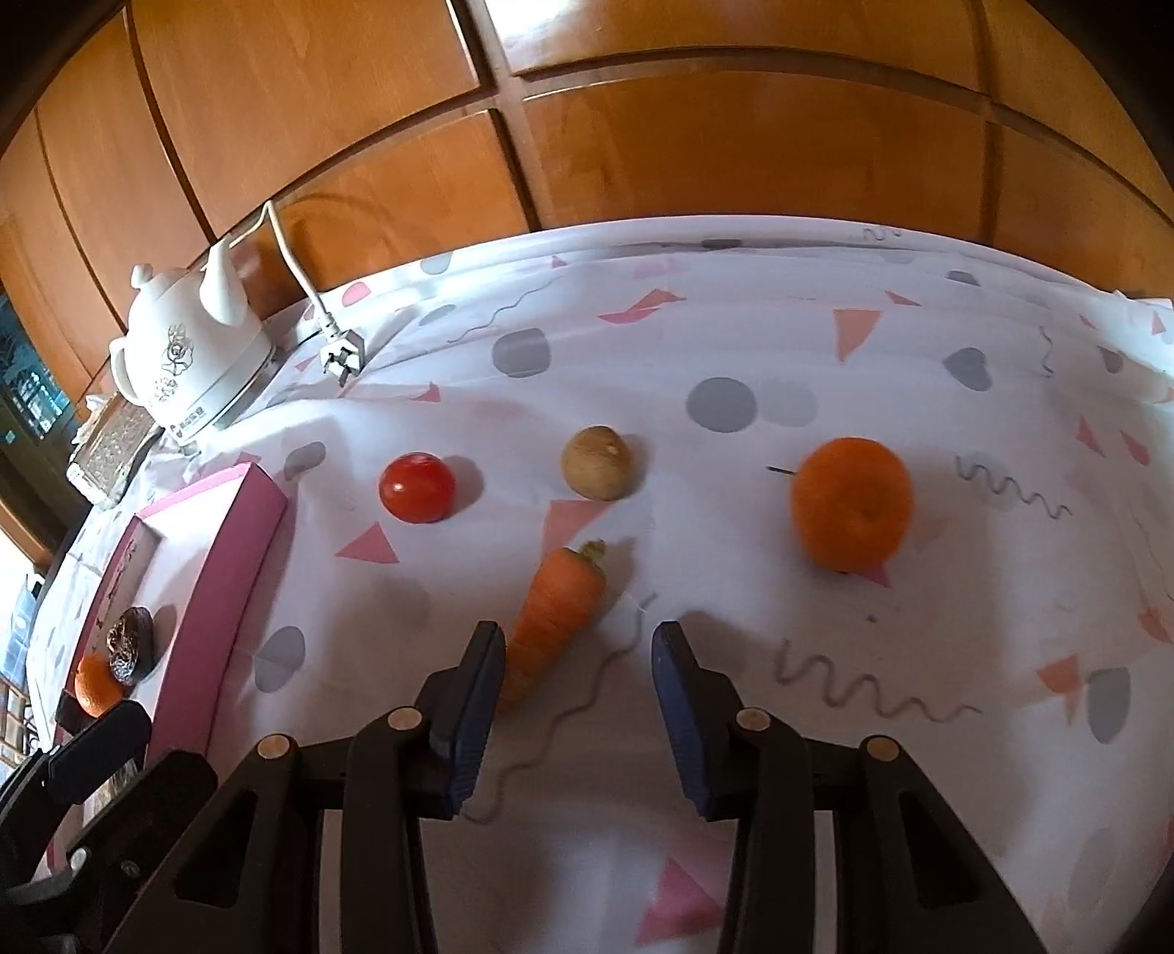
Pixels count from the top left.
In this photo, the way the tomato at <417, 485> must go, left or right, to reach the beige round fruit at <596, 459> is right.
In image terms, the vertical direction the patterned cloth at <577, 343> must move to reach the carrot is down.
The displacement taking the tomato at <417, 485> to the carrot at <564, 597>, expressed in the camera's left/right, up/down and forward/back, is 2.2 inches right, 1.3 inches down and 1.6 inches back.
Distance to the camera of the patterned cloth at <577, 343>, compared with the carrot: farther.
